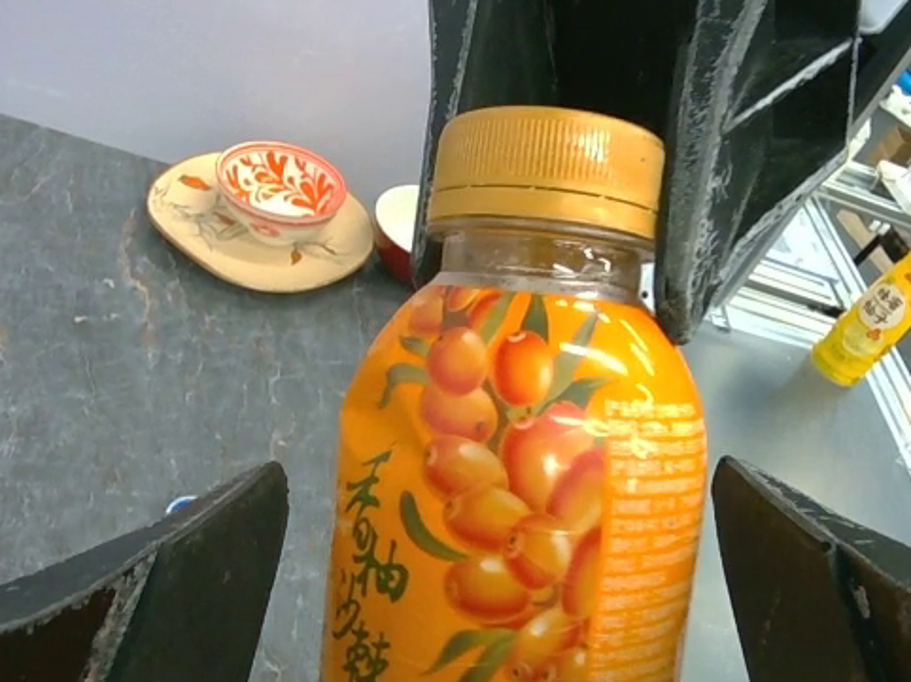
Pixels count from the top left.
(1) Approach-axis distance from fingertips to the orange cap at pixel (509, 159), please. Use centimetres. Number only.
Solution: 1.5
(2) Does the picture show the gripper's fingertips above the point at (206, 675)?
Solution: Yep
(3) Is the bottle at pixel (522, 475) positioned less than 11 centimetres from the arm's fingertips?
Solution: Yep
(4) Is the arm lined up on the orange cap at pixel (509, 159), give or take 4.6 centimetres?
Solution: Nope
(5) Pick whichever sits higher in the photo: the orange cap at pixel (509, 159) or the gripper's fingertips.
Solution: The orange cap at pixel (509, 159)
